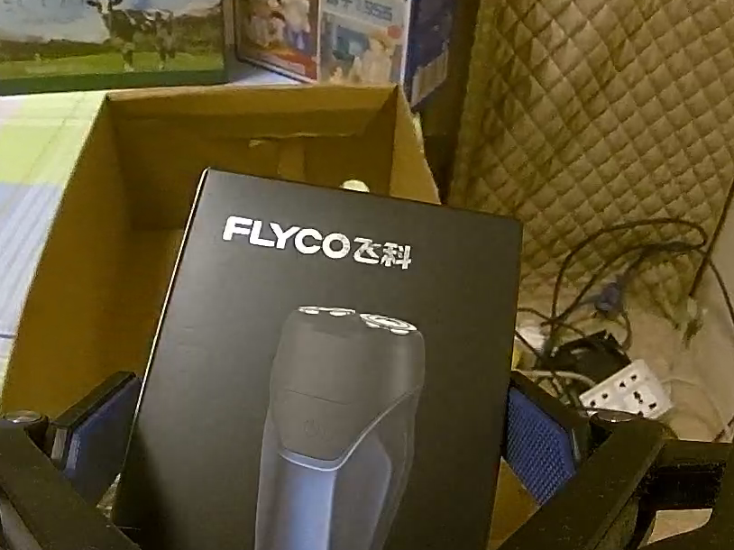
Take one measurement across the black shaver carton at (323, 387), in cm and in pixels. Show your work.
Actual span ≈ 7.0 cm
Endpoints: (149, 363), (504, 413)
Apparent span = √((504 − 149)² + (413 − 363)²) = 359 px
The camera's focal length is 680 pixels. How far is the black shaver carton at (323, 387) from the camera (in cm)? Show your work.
Depth = focal length × actual span / apparent span = 680 × 7.0 / 359 = 13.3 cm
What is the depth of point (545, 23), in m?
0.689
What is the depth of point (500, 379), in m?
0.127
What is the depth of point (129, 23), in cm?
65.4
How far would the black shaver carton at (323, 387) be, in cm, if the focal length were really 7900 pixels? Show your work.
Depth = focal length × actual span / apparent span = 7900 × 7.0 / 359 = 154.0 cm
